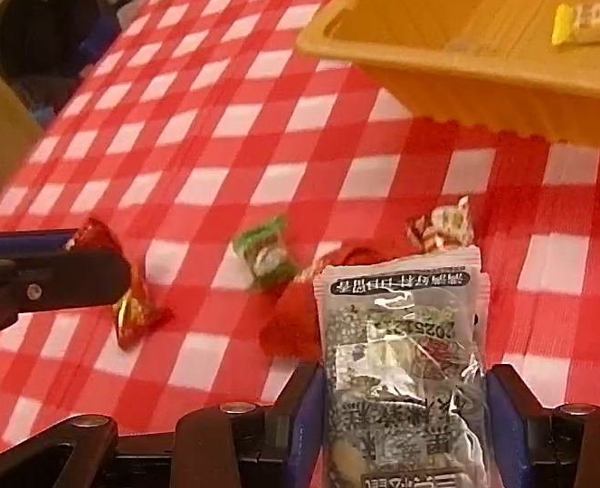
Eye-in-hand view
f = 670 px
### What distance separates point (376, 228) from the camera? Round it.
12 in, roughly.

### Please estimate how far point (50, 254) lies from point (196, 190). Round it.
My estimate is 8 in.

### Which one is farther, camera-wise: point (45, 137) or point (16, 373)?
It's point (45, 137).

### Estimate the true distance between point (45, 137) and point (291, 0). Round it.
It comes to 10 in.

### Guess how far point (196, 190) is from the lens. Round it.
About 16 in from the camera.

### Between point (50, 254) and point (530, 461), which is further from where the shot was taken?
Point (50, 254) lies farther out.

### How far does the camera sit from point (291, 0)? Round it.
The depth is 20 in.

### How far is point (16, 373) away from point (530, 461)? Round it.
Close to 14 in.

